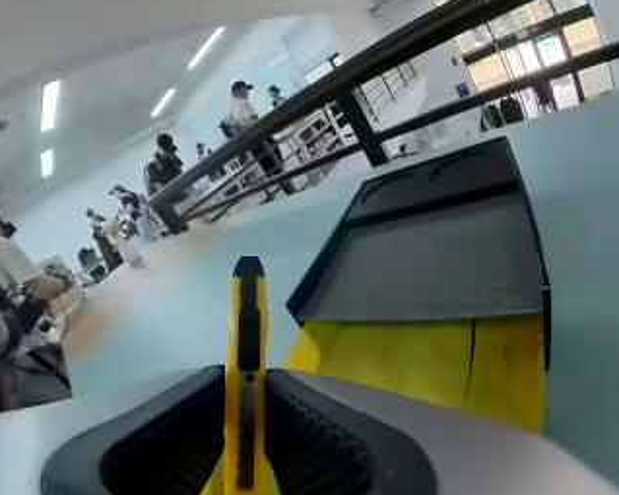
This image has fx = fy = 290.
The knife at column 245, row 373 is at a depth of 4.0in.
The z-distance from the camera to the box at column 439, row 251 is 9.9in.
The depth at pixel column 365, row 428 is 2.8in.
The distance from the camera to pixel column 30, row 70 is 41.2in.
Pixel column 88, row 109 is more remote from the camera than pixel column 214, row 317 by 118.4in.
